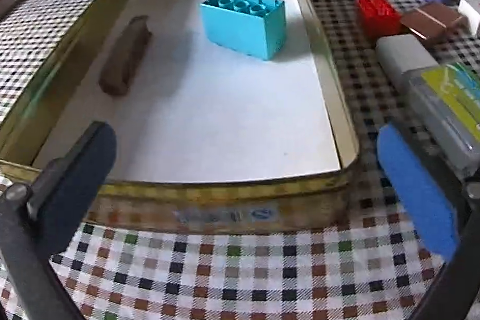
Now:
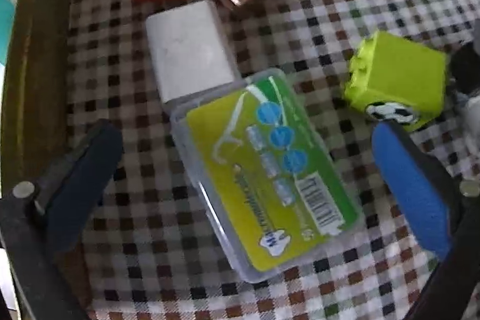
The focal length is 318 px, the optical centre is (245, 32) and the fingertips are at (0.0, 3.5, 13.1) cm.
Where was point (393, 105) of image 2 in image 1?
out of view
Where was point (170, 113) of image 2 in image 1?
[405, 80]
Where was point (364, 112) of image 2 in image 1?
out of view
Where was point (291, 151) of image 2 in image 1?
[477, 89]
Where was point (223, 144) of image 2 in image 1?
[444, 85]
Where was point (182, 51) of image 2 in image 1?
[406, 52]
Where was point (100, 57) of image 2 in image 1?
[341, 64]
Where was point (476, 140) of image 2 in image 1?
out of view
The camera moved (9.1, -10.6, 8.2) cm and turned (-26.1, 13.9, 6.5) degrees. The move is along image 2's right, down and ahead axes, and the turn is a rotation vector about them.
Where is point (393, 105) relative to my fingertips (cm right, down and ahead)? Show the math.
Match in image 1: out of view, so can't triangulate
Estimated depth ≈ 12.1 cm
Right of the camera ≈ 6.2 cm
Down from the camera ≈ 3.1 cm
Offset = (right, down, depth) - fingertips = (6.2, 3.1, 12.1) - (0.0, 3.5, 13.1) = (6.2, -0.4, -1.0) cm
Between the fingers? no
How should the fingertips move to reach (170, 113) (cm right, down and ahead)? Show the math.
Match in image 1: (405, 80)
Lens distortion: significant, but it mostly cancels in the depth
With the camera's turn undone = (405, 80) rotated by (26.1, -13.9, -6.5) degrees = (317, -80)
Disparity in y = -80 - 113 = -193 px
Pixels from centre = -80 - 32 = -112 px
Depth = (focal length · move down - pixels from centre · move ahead) / disparity = (318 · (-10.6) - (-112) · 8.2) / (-193) = (-3370.8 - (-918.4)) / (-193) = -2452.4 / (-193) = 12.7 cm
Right of the camera ≈ -3.1 cm
Down from the camera ≈ 3.4 cm
Offset = (right, down, depth) - fingertips = (-3.1, 3.4, 12.7) - (0.0, 3.5, 13.1) = (-3.1, -0.1, -0.4) cm
Between the fingers? maybe
